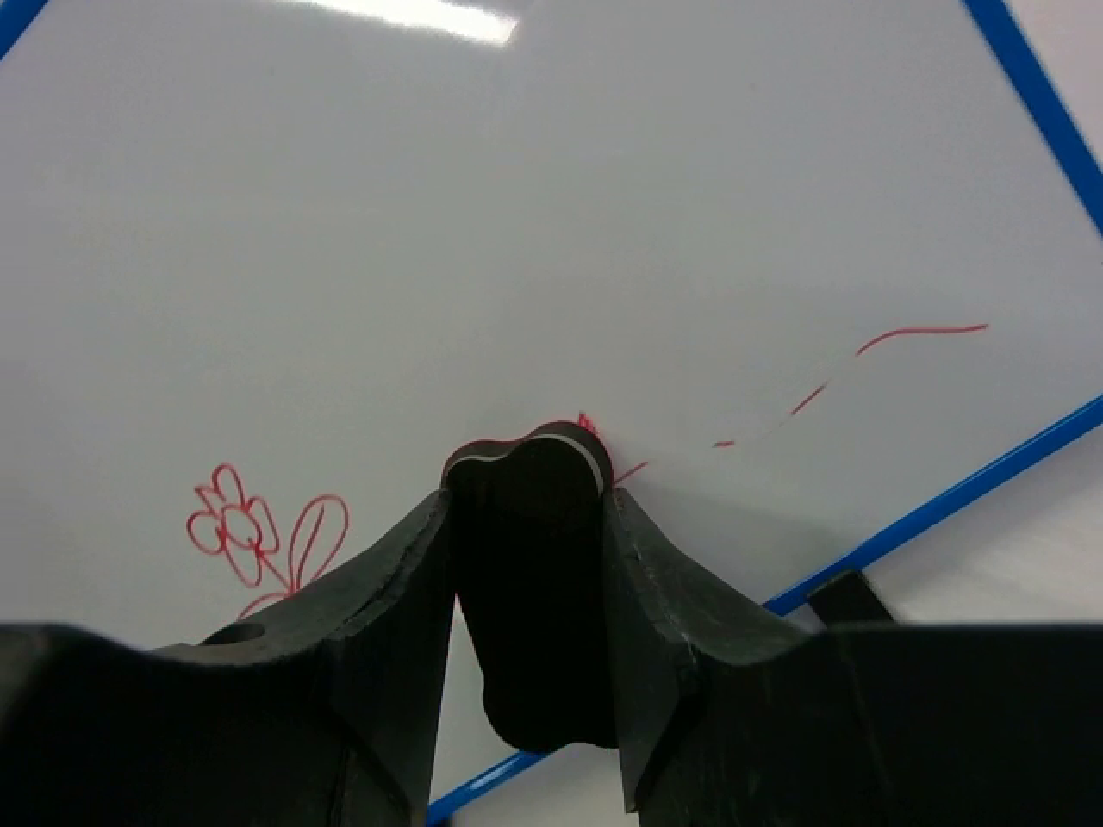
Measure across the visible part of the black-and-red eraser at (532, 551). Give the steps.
Real span ≈ 6.9 cm
Endpoints: (524, 435), (547, 750)
Span in the image = √((547 − 524)² + (750 − 435)²) = 316 px
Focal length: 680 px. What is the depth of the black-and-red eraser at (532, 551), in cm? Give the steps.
Depth = focal length × real span / span in the image = 680 × 6.9 / 316 = 14.8 cm
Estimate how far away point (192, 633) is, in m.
0.198
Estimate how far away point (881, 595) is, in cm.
17.0
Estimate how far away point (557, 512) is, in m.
0.139
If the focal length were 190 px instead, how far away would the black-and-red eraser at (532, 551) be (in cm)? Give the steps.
Depth = focal length × real span / span in the image = 190 × 6.9 / 316 = 4.1 cm
